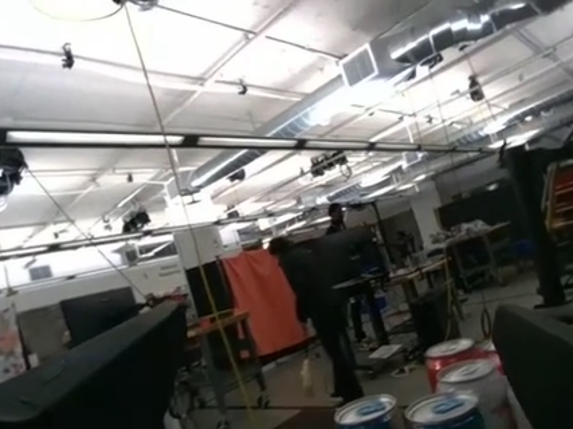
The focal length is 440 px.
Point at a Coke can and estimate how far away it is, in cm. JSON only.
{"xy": [454, 350], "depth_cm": 47.6}
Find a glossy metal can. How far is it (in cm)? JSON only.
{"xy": [371, 424], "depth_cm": 32.5}
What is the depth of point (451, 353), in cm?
47.0
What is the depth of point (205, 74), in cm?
356.2
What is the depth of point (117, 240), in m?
5.141
